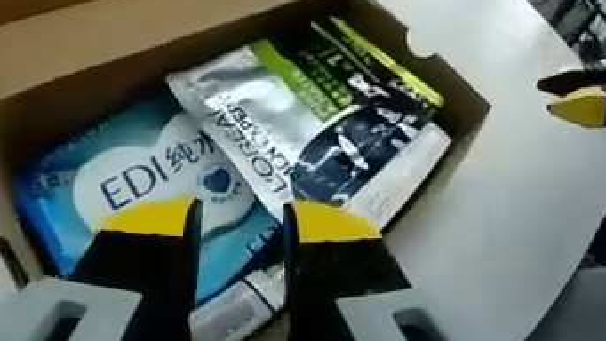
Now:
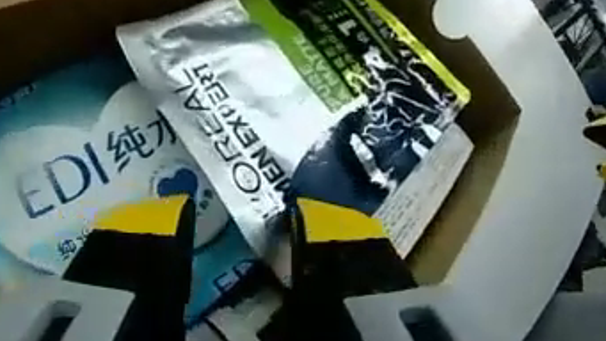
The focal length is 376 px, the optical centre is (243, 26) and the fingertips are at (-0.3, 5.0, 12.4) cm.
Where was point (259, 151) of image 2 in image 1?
[270, 149]
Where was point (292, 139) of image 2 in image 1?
[294, 141]
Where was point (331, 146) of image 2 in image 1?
[323, 145]
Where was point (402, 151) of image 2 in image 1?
[382, 145]
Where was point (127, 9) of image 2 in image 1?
[172, 62]
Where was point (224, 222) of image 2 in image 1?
[251, 202]
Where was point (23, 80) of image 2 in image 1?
[104, 116]
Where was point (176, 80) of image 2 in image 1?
[210, 107]
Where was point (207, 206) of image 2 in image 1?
[236, 193]
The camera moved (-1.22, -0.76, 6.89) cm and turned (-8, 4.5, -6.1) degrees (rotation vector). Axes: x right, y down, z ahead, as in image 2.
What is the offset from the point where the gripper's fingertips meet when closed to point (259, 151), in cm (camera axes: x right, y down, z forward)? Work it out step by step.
In image 1: (270, 149)
Lens distortion: small
Without the rotation = (270, 149) rotated by (8, -4.5, 6.1) degrees = (230, 94)
Disparity in y = 94 - 151 = -57 px
Pixels from centre = 94 - 26 = 68 px
Depth = (focal length * move down - pixels from centre * move ahead) / disparity = (376 * (-0.76) - 68 * 6.89) / (-57) = (-285.76 - 468.52) / (-57) = -754.28 / (-57) = 13.2 cm
Right of the camera: about 0.6 cm
Down from the camera: about 4.6 cm
Offset = (right, down, depth) - fingertips = (0.6, 4.6, 13.2) - (-0.3, 5.0, 12.4) = (0.9, -0.4, 0.8) cm
If I closed now, would that point be between the fingertips? maybe
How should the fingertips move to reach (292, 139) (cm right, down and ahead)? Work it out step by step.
In image 1: (294, 141)
Lens distortion: small
Without the rotation = (294, 141) rotated by (8, -4.5, 6.1) degrees = (254, 88)
Disparity in y = 88 - 139 = -51 px
Pixels from centre = 88 - 26 = 62 px
Depth = (focal length * move down - pixels from centre * move ahead) / disparity = (376 * (-0.76) - 62 * 6.89) / (-51) = (-285.76 - 427.18) / (-51) = -712.94 / (-51) = 14.0 cm
Right of the camera: about 1.9 cm
Down from the camera: about 4.4 cm
Offset = (right, down, depth) - fingertips = (1.9, 4.4, 14.0) - (-0.3, 5.0, 12.4) = (2.2, -0.6, 1.6) cm
If I closed now, would that point be between the fingertips? no
